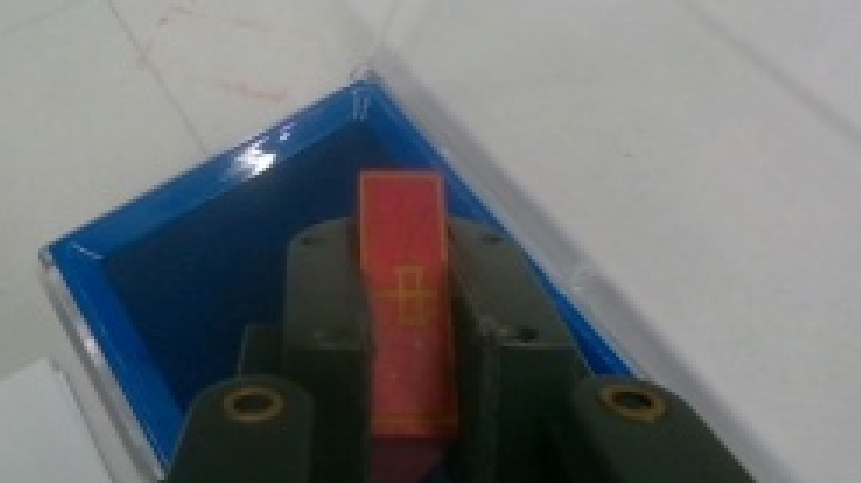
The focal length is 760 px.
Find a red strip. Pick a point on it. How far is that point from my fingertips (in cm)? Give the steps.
Where the fingertips would meet: at (387, 285), depth ≈ 11.2 cm
Red strip: at (404, 320), depth ≈ 9.1 cm
Ahead = object depth - fingertip depth = 9.1 - 11.2 = -2.1 cm
Right of the fingertips ≈ 0.0 cm
Down from the fingertips ≈ 0.3 cm
Total distance = √(ahead² + right² + down²) = √((-2.1)² + 0.0² + 0.3²) = 2.1 cm
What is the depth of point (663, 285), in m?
0.169
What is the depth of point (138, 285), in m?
0.156
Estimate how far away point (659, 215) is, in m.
0.177
